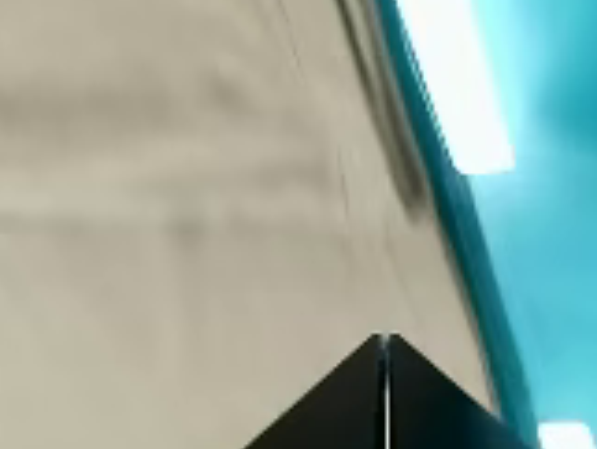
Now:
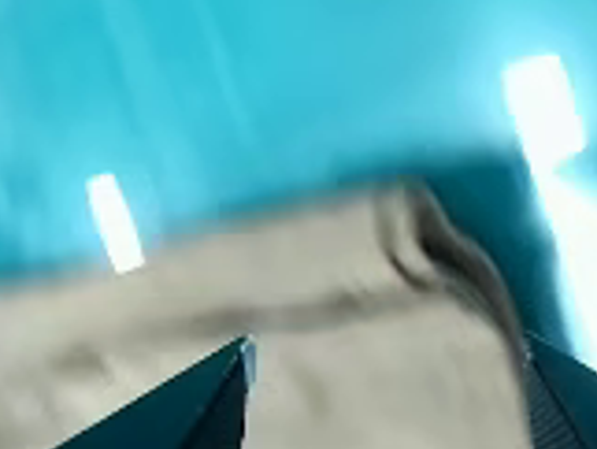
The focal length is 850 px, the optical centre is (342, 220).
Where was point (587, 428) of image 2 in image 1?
on the gripper
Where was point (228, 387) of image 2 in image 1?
on the gripper
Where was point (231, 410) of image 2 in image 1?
on the gripper
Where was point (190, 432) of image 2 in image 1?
on the gripper
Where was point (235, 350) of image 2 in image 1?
on the gripper
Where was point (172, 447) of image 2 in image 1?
on the gripper
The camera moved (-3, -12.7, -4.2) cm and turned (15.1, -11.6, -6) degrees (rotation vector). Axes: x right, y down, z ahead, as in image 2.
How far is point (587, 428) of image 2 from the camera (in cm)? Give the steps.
Same point in image 1: it moves with the camera, so can't triangulate
Estimated depth ≈ 12.8 cm
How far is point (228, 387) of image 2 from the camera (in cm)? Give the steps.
Same point in image 1: it moves with the camera, so can't triangulate
Estimated depth ≈ 14.5 cm
